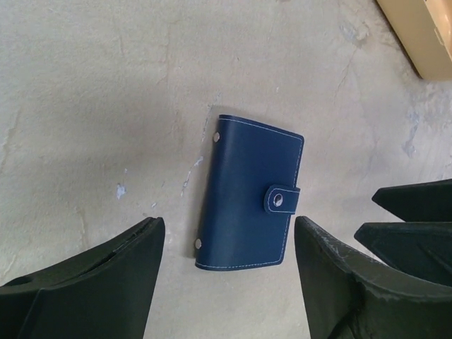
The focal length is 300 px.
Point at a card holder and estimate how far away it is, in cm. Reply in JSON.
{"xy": [253, 192], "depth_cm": 21.5}
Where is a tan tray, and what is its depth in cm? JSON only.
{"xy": [425, 24], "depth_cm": 28.6}
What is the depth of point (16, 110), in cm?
14.5
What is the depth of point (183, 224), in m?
0.207
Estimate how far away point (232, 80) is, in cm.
21.4
